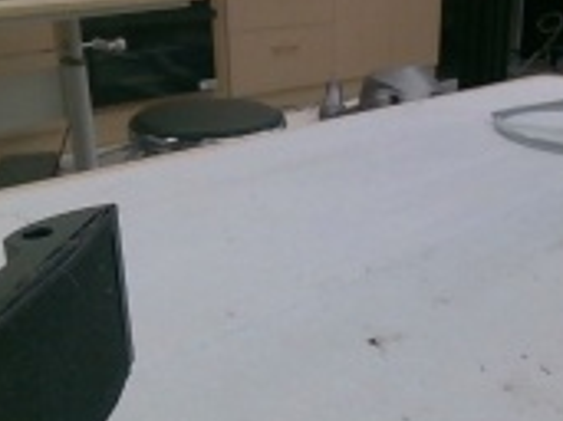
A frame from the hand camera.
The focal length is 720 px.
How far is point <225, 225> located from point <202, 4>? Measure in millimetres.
~2711 millimetres.
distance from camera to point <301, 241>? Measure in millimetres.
~338 millimetres.
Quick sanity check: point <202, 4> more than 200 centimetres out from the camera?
Yes.
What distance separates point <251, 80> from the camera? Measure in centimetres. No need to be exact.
~307 centimetres.
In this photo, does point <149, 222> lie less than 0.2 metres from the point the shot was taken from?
No.
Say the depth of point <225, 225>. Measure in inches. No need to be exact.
~14 inches.
